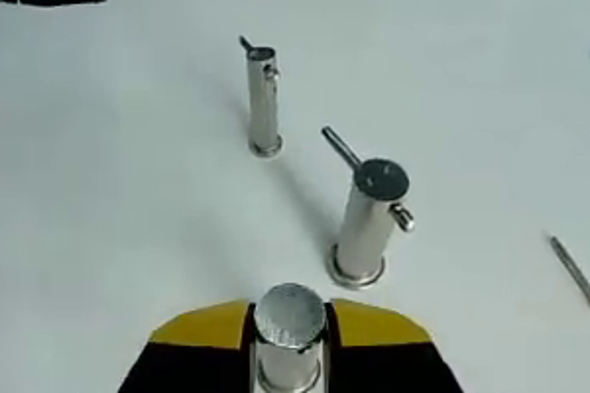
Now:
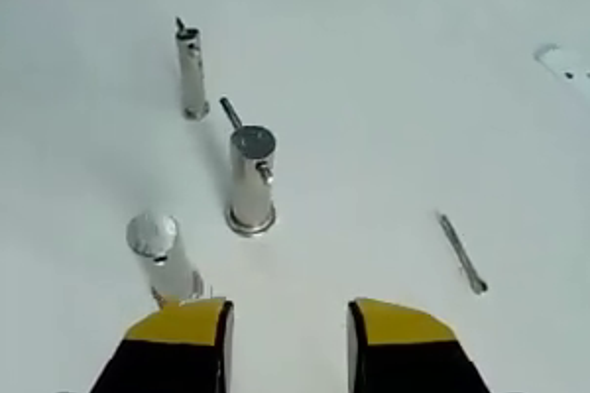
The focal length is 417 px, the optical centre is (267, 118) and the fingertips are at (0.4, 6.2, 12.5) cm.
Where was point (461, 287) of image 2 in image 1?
[580, 310]
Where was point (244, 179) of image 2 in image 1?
[368, 225]
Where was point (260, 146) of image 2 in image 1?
[389, 184]
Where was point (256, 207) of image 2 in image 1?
[370, 256]
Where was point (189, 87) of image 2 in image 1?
[260, 117]
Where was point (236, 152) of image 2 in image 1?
[359, 193]
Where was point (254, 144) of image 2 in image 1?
[382, 182]
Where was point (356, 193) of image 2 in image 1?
[463, 224]
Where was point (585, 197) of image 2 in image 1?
out of view
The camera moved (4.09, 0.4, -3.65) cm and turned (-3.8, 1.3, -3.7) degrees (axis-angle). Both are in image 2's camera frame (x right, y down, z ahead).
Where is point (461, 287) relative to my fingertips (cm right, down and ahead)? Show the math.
Same point in image 1: (580, 310)
Lens distortion: too large to triangulate
Estimated depth ≈ 19.2 cm
Right of the camera ≈ 10.3 cm
Down from the camera ≈ 9.0 cm
Offset = (right, down, depth) - fingertips = (10.3, 9.0, 19.2) - (0.4, 6.2, 12.5) = (9.9, 2.8, 6.7) cm
Is that point where the fingertips would close? no
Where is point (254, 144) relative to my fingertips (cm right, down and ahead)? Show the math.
Same point in image 1: (382, 182)
Lens distortion: small
With the camera's turn undone = (382, 182) rotated by (3.8, -1.3, 3.7) degrees = (368, 161)
Parallax in x = 368 - 254 = 114 px
Pixels from centre = 368 - 267 = 101 px
Depth = (focal length · move right - pixels from centre · move ahead) / parallax = (417 · 4.09 - 101 · (-3.65)) / 114 = (1705.53 - (-368.65)) / 114 = 2074.18 / 114 = 18.2 cm
Right of the camera = (x - centre x) · depth / focal length = (254 - 267) · 18.2 / 417 = -0.6 cm
Down from the camera = (y - centre y) · depth / focal length = (144 - 118) · 18.2 / 417 = 1.1 cm
Offset = (right, down, depth) - fingertips = (-0.6, 1.1, 18.2) - (0.4, 6.2, 12.5) = (-1.0, -5.1, 5.7) cm
Is that point where the fingertips would close? no
